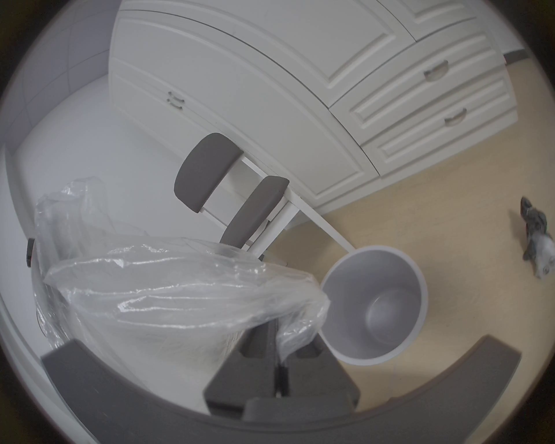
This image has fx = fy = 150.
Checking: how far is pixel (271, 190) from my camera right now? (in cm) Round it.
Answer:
39 centimeters.
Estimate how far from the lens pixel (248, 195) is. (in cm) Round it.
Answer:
98 centimeters.
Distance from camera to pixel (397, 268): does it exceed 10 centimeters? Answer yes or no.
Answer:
Yes.
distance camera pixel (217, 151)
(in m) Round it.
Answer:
0.62 meters.
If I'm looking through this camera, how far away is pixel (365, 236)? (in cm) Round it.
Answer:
58 centimeters.
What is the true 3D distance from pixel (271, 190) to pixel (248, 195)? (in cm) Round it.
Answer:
62 centimeters.
